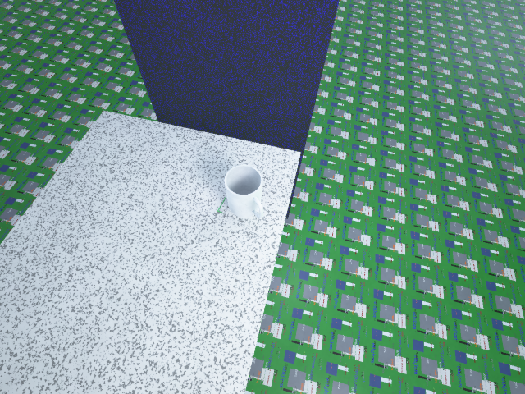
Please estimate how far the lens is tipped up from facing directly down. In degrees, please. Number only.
31
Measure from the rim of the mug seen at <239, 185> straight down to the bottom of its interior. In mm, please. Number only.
111
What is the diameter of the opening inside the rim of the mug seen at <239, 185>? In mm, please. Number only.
85
